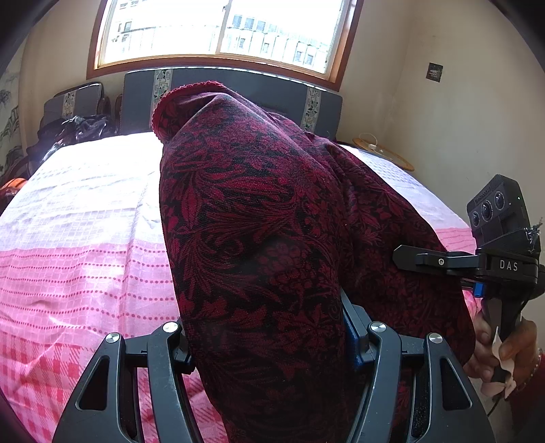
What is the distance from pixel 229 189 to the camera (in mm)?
84

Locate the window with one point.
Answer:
(221,27)

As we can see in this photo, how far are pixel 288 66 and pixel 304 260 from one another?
1785 mm

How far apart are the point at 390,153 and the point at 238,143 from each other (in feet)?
5.880

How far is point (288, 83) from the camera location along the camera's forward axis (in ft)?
3.825

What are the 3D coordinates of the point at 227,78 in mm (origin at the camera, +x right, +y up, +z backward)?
(-284, 947, -1037)

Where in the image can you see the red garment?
(258, 211)

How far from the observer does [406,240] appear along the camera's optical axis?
0.159 meters

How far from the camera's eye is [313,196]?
9.9cm

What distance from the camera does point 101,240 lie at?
0.197m

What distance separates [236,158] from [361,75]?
6.634 ft

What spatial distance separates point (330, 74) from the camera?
140.3 cm

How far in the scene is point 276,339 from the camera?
7.4cm

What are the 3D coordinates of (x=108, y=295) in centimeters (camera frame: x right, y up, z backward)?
(-16.0, -6.4, -15.1)

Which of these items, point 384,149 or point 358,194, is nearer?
point 358,194

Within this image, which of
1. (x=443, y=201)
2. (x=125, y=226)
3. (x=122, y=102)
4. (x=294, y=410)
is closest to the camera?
(x=294, y=410)

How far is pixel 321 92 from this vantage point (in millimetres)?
1264

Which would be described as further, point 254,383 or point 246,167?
point 246,167
